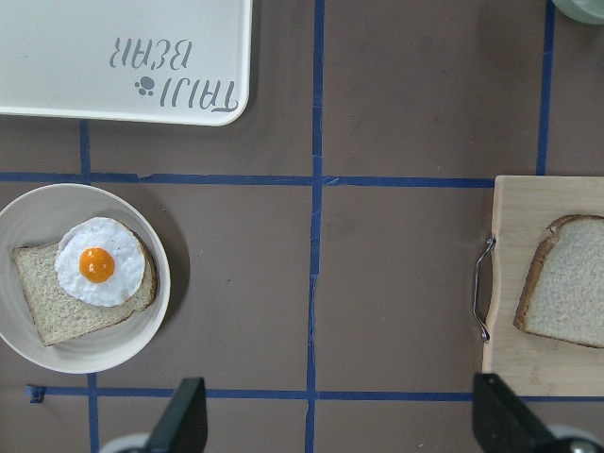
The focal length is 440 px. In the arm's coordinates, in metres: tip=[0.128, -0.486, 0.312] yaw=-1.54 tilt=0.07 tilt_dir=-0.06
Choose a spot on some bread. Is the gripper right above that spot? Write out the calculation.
Bread: at (561, 307)
Going straight down, the gripper lands at: (314, 266)
Gap right in the picture: about 0.261 m
Gap up in the picture: about -0.048 m
Picture right, in the arm's axes = (cos(yaw), sin(yaw)) = (cos(-1.54), sin(-1.54)) = (0.031, -1.000)
Picture up, in the arm's axes = (-sin(yaw), cos(yaw)) = (1.000, 0.031)
Move = gap right * picture right + gap up * picture up = 0.261 * (0.031, -1.000) + (-0.048) * (1.000, 0.031) = (-0.040, -0.262) m
Goal = tip + move = (0.128, -0.486) + (-0.040, -0.262) = (0.088, -0.748) m
Distance to move = sqrt((-0.040)^2 + (-0.262)^2) = 0.265 m
Lined up (within 0.02 m)? 0.265 >= 0.02, so no
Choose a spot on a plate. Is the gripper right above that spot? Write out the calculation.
Plate: at (42, 214)
Going straight down, the gripper lands at: (314, 266)
Gap right in the picture: about -0.281 m
Gap up in the picture: about 0.063 m
Picture right, in the arm's axes = (cos(yaw), sin(yaw)) = (cos(-1.54), sin(-1.54)) = (0.031, -1.000)
Picture up, in the arm's axes = (-sin(yaw), cos(yaw)) = (1.000, 0.031)
Move = gap right * picture right + gap up * picture up = -0.281 * (0.031, -1.000) + 0.063 * (1.000, 0.031) = (0.054, 0.283) m
Goal = tip + move = (0.128, -0.486) + (0.054, 0.283) = (0.182, -0.203) m
Distance to move = sqrt(0.054^2 + 0.283^2) = 0.288 m
Lined up (within 0.02 m)? 0.288 >= 0.02, so no
